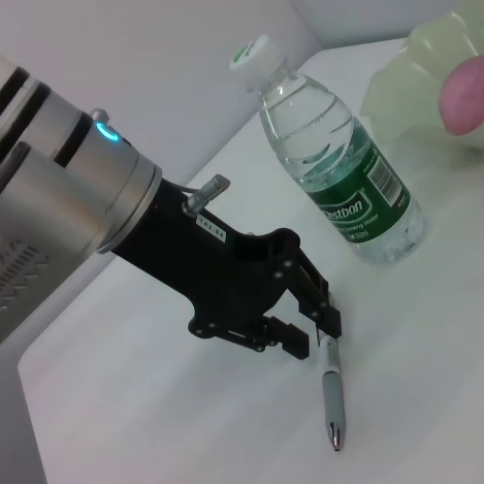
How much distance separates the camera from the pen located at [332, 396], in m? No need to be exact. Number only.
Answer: 0.39
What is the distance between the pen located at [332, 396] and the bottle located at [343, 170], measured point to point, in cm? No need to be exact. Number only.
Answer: 14
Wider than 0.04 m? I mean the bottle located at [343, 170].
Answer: Yes
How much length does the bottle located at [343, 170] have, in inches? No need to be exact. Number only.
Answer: 7
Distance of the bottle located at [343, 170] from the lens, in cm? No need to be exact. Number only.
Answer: 41
